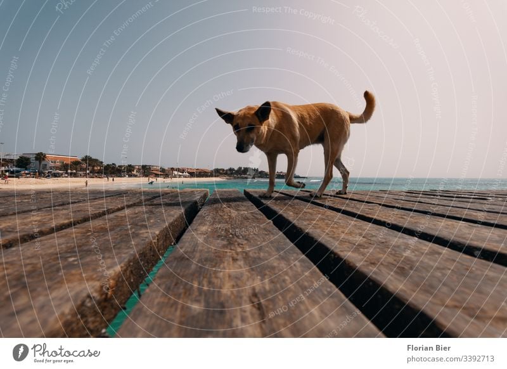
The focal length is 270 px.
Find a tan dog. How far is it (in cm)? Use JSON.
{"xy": [297, 134], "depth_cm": 149.3}
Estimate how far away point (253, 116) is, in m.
1.378
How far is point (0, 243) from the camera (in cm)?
60.0
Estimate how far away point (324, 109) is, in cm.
161.8
